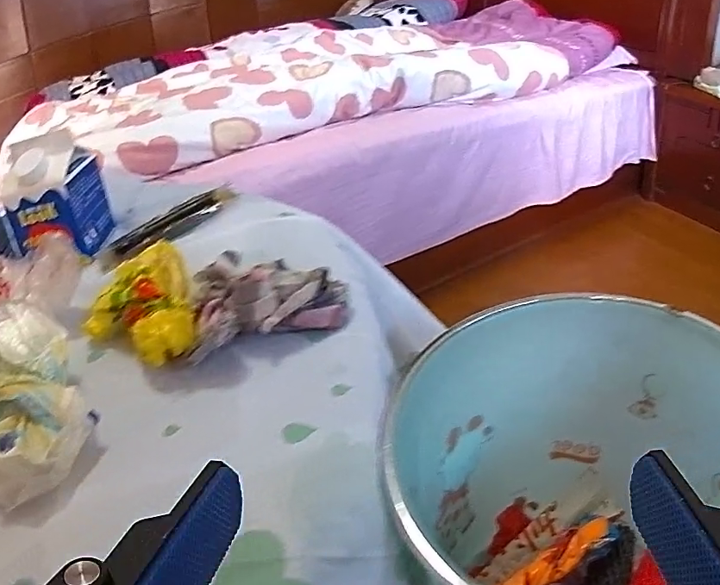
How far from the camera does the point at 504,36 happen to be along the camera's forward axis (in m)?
1.582

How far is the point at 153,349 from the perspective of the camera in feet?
0.834

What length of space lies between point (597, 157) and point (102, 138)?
1.400 metres

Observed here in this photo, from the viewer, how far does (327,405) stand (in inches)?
9.20

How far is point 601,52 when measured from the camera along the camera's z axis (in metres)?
1.541

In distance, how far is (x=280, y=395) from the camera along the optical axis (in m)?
0.242

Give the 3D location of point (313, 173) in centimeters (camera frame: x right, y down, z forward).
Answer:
(-9.8, -24.3, 107.4)

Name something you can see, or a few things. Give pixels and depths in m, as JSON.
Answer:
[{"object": "light blue bin", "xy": [610, 391], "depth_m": 0.328}, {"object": "bed", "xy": [403, 124], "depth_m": 1.189}]

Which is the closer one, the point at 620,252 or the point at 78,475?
the point at 78,475

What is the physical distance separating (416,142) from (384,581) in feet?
3.587

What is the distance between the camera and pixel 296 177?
1.059 metres

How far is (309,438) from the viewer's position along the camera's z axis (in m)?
0.218

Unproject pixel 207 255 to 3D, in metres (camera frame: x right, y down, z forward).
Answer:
(-0.108, -0.026, 0.365)

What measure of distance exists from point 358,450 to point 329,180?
938mm

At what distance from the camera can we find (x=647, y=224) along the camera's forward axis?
1612 millimetres

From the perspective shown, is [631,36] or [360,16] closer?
[631,36]

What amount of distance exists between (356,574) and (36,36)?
356.5 cm

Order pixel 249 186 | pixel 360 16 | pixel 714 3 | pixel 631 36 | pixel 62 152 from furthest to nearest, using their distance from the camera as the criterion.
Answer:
pixel 360 16
pixel 631 36
pixel 714 3
pixel 249 186
pixel 62 152
